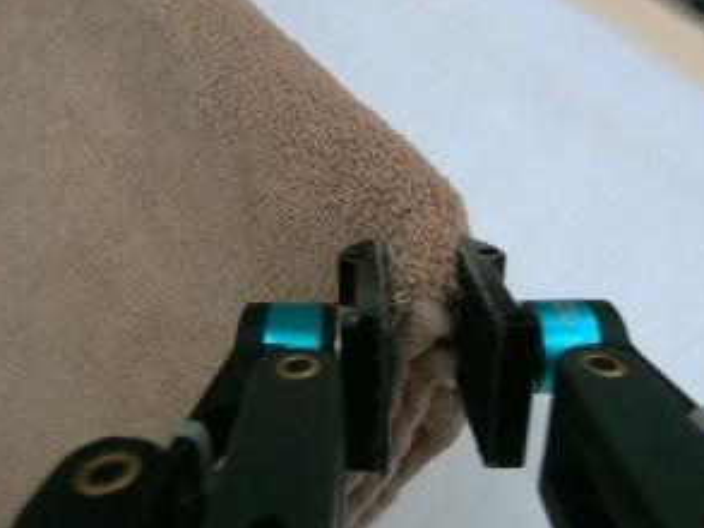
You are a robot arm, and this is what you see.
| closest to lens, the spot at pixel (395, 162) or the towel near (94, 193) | spot at pixel (395, 162) |
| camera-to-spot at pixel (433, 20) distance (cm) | 30.0 |
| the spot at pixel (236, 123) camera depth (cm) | 16.3 |
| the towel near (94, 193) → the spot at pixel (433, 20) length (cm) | 21.0 |
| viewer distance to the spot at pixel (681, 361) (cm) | 19.6 |
